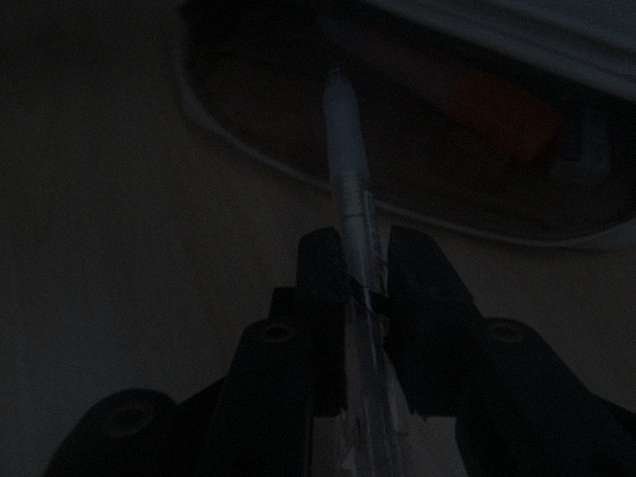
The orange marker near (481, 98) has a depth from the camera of 16.8 cm.
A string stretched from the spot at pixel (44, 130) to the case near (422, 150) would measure 17.9 cm.
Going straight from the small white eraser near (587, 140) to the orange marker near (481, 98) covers 4.5 cm.
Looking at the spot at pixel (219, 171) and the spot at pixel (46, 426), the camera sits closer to the spot at pixel (46, 426).
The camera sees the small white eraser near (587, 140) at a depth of 16.8 cm.
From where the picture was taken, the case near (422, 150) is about 18.3 cm away.
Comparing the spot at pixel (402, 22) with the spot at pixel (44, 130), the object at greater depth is the spot at pixel (44, 130).
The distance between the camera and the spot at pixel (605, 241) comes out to 16.0 cm.
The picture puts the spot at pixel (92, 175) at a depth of 19.6 cm.
